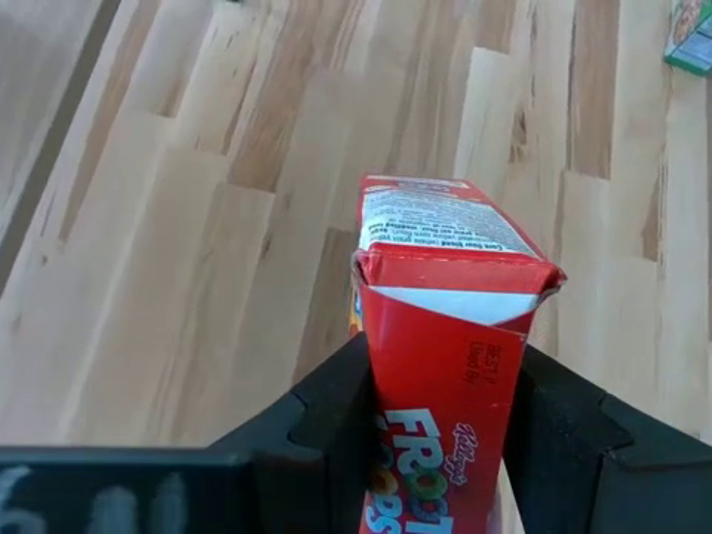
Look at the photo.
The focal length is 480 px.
**Question:** Estimate the true distance between the point at (694,389) and the pink-red cereal box at (442,341). I need it in centimetres. A rough figure will do. Format: JSON
**Answer:** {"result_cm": 37}

**Question:** Camera-to-pink-red cereal box at (442,341) range in centimetres? A rough figure will do. Format: JSON
**Answer:** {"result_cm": 8}

**Question:** Check the photo: how much farther is the point at (169,74) than the point at (582,450) in centimetres? A rough figure will do. Format: JSON
**Answer:** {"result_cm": 34}

**Question:** Camera distance of the point at (453,284) in centimetres? A rough figure will do. Format: JSON
**Answer:** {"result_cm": 8}

**Question:** Are the camera and the point at (424,410) less than 20 centimetres apart? Format: JSON
**Answer:** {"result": true}

**Question:** Check whether the distance from the camera to the point at (694,389) is below 74 centimetres. Format: JSON
**Answer:** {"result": true}

